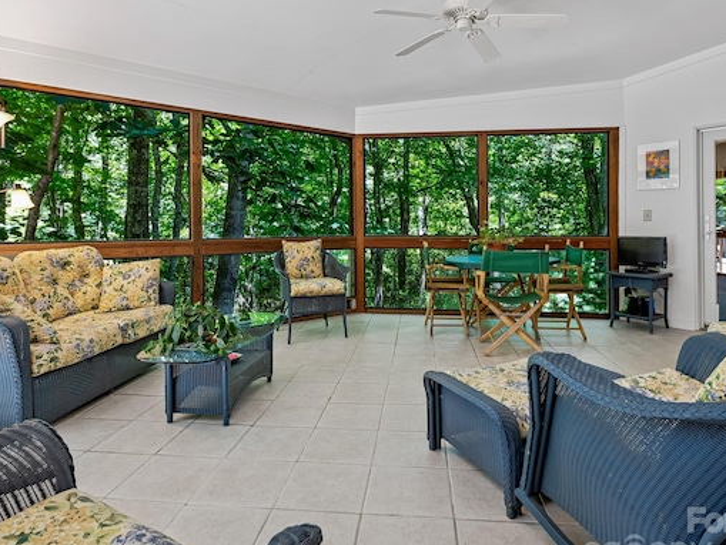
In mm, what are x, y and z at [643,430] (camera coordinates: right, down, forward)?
(680, 378, 1066)

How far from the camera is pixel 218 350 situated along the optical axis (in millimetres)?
2483

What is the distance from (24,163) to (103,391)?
7.67 feet

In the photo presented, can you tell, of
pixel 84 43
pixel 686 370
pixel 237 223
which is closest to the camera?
pixel 686 370

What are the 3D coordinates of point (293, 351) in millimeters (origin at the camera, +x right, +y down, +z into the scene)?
(-629, 709, 4087)

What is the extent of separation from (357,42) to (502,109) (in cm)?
233

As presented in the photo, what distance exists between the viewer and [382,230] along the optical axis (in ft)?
19.0

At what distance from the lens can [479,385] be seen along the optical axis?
6.54ft

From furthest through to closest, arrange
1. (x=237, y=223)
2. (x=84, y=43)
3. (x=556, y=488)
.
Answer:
1. (x=237, y=223)
2. (x=84, y=43)
3. (x=556, y=488)

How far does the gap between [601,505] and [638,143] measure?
189 inches

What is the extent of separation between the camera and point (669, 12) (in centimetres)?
321

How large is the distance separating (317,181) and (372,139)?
936 millimetres

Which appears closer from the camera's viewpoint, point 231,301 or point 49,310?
point 49,310

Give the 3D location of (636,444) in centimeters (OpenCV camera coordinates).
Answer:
(68, 42, 109)

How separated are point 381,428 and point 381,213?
368cm

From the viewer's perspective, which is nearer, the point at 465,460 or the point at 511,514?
the point at 511,514

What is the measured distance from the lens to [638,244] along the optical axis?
15.3 ft

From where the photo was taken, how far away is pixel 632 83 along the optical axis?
4740mm

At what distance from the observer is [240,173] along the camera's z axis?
199 inches

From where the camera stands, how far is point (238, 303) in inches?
204

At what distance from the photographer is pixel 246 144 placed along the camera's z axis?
5.06 meters

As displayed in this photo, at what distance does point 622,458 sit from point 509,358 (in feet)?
8.69
